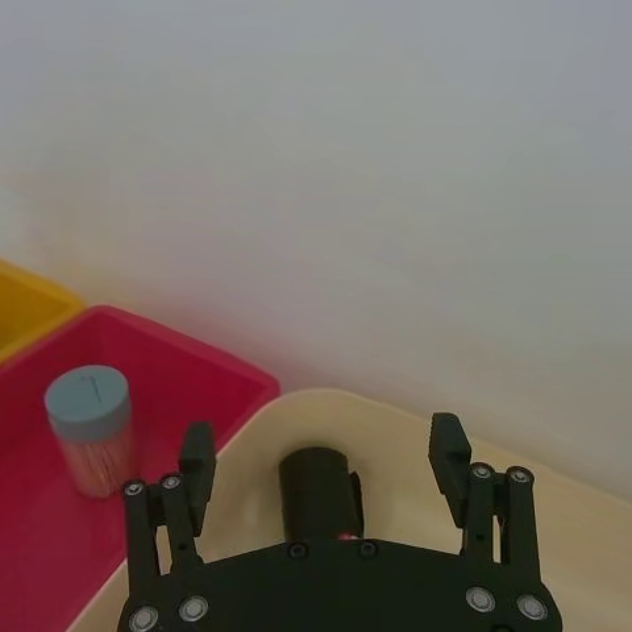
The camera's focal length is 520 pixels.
Relative to the camera, the pink cylindrical container sits at a depth of 0.314 m.
The actual length of the pink cylindrical container is close to 0.088 m.
